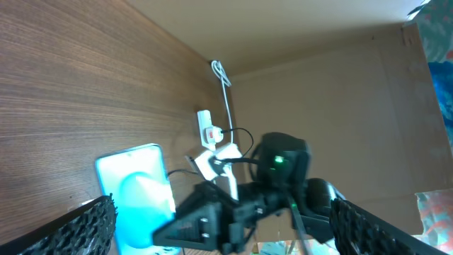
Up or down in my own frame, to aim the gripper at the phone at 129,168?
Down.
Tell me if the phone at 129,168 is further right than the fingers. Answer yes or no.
no
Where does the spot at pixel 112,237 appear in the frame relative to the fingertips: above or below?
Below.
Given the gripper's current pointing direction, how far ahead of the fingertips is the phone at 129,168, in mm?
Approximately 142 millimetres.
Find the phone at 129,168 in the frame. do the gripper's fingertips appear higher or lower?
Lower.
